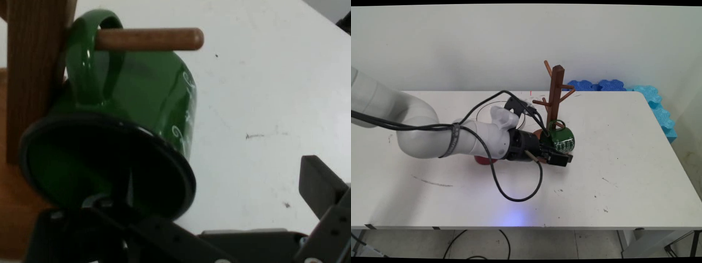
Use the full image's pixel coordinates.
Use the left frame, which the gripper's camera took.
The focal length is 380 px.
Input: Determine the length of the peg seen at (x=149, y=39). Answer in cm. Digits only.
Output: 4.6
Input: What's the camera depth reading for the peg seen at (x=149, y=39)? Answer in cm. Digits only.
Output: 15.8
